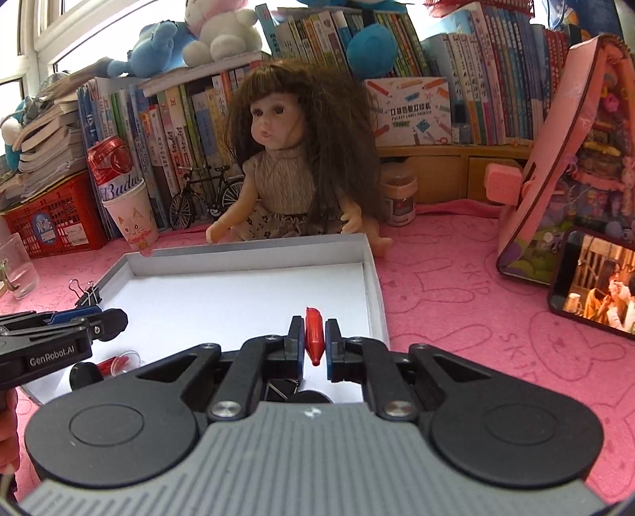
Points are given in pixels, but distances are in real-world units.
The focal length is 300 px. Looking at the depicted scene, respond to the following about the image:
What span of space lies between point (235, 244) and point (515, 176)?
0.303 m

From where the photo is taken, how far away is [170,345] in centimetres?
23.2

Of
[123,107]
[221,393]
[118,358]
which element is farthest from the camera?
[123,107]

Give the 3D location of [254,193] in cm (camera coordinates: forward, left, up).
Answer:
(36.4, 7.5, 7.6)

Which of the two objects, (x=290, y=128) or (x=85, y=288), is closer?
(x=290, y=128)

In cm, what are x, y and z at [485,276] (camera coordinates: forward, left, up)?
(26.4, -17.4, -2.3)

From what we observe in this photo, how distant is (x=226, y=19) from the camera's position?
0.356 meters

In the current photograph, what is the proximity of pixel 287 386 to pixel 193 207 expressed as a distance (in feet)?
1.172

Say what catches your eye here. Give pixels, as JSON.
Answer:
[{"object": "small red clip", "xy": [314, 335]}, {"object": "phone", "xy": [599, 285]}]

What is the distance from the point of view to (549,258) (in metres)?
0.216

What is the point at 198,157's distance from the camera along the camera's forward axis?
43.9 centimetres

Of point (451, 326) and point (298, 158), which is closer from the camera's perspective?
point (451, 326)

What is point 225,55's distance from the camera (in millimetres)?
359

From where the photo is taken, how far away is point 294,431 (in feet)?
0.163

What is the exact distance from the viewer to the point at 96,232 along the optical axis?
447 mm

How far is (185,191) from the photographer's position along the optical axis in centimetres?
44.0

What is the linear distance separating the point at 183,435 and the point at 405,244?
321 mm

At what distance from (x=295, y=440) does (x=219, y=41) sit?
484mm
